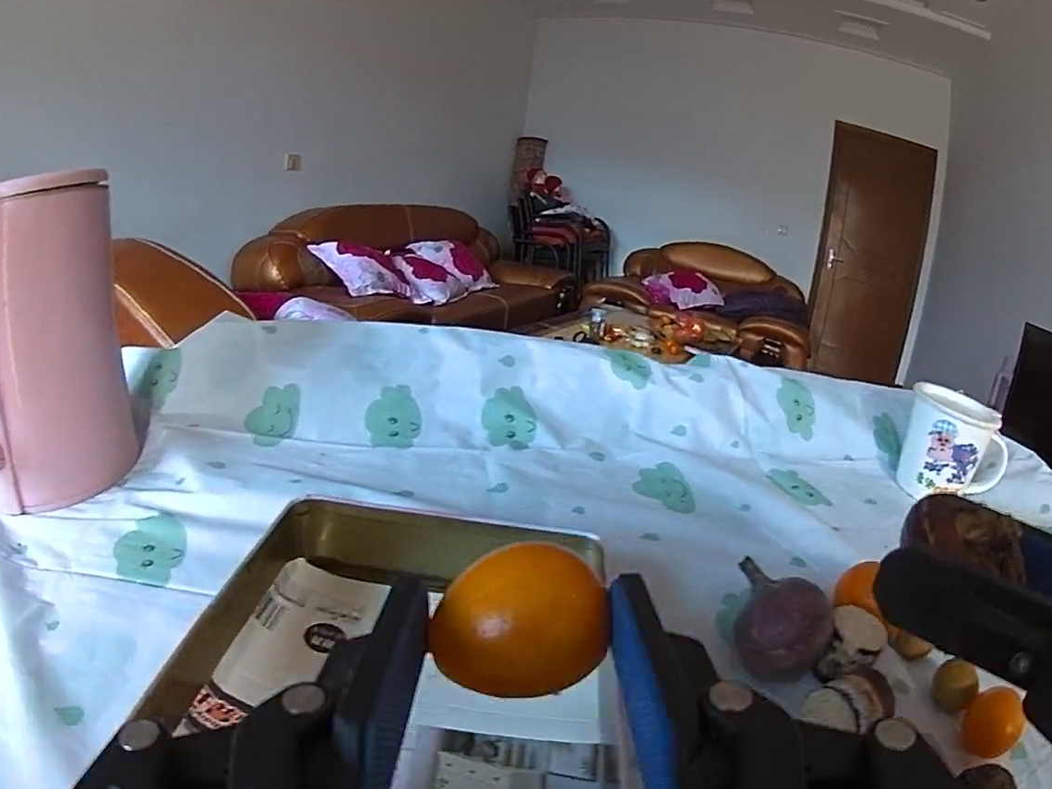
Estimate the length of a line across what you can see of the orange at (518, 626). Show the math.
Actual span ≈ 3.4 cm
Edges: (515, 698), (523, 542)
Span in pixels = sqrt((523 - 515)^2 + (698 - 542)^2) = 156 px
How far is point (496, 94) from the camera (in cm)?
389.9
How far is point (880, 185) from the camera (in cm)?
335.2
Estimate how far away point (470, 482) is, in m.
0.385
